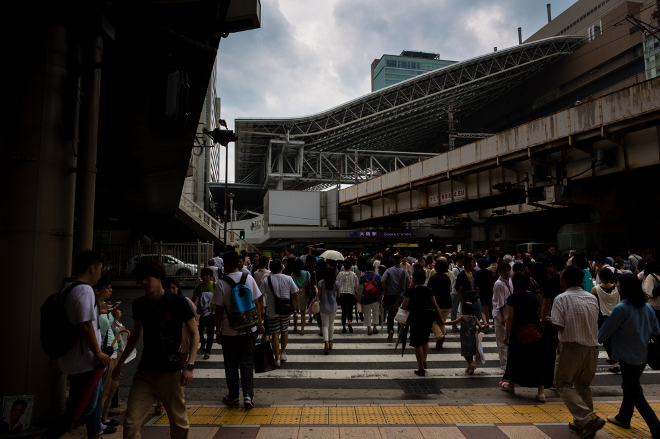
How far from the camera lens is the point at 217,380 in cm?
609

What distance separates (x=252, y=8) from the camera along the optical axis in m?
6.46

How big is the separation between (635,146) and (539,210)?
45.5ft

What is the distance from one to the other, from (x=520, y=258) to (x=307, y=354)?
913 cm

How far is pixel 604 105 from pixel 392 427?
16.3 m

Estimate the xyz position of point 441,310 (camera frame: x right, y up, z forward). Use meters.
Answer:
(2.21, -1.81, 7.54)

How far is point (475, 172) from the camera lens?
21.7 meters

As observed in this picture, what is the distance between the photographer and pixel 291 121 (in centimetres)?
5284

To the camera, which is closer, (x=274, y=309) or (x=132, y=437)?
(x=132, y=437)

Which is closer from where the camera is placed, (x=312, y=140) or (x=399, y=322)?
(x=399, y=322)

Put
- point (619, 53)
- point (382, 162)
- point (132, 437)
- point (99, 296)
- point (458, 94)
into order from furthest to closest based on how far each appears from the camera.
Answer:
point (382, 162) → point (458, 94) → point (619, 53) → point (99, 296) → point (132, 437)

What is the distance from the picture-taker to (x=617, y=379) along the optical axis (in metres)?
6.01

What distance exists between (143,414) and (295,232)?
3489cm

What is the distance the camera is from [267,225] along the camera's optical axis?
4178cm

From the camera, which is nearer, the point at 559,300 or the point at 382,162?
the point at 559,300

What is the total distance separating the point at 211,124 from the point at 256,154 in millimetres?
10067

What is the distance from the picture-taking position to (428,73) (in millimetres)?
50844

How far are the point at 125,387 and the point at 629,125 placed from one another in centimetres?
1758

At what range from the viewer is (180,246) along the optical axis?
16250 millimetres

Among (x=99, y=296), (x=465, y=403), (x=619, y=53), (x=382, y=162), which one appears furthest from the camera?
(x=382, y=162)

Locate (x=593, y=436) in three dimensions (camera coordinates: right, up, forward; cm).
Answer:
(258, -213, 372)

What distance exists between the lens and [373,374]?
6.29 meters

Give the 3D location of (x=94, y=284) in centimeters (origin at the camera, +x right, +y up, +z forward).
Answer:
(-218, -60, 351)
